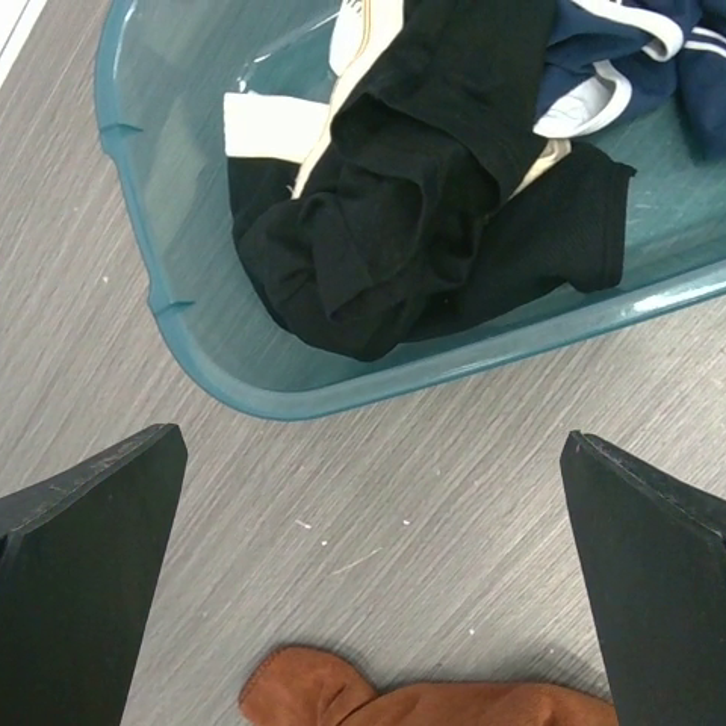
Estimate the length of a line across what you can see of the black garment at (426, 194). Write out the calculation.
Actual size ~ 12.9 cm
Edges: (382, 56), (468, 326)
Size in pixels = sqrt((468 - 382)**2 + (326 - 56)**2) = 283 px
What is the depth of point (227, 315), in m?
0.358
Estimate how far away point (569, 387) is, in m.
0.354
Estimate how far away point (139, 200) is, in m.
0.335
